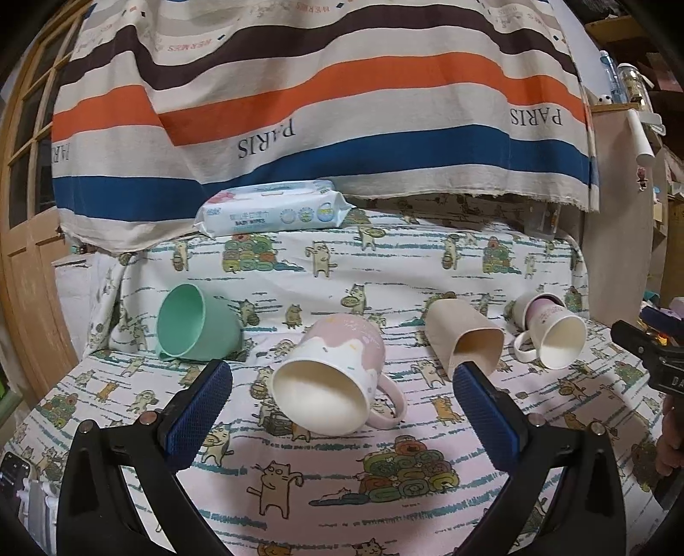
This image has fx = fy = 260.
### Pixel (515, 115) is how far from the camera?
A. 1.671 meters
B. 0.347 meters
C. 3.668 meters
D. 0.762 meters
B

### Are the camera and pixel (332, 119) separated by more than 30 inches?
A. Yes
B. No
B

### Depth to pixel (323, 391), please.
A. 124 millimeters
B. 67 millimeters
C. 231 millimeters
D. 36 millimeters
C

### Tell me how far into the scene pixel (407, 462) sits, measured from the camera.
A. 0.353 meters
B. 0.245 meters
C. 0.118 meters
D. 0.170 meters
D

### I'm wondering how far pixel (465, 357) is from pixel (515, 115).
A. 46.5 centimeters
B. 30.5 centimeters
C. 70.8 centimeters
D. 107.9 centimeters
A

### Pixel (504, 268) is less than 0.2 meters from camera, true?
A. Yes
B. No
B

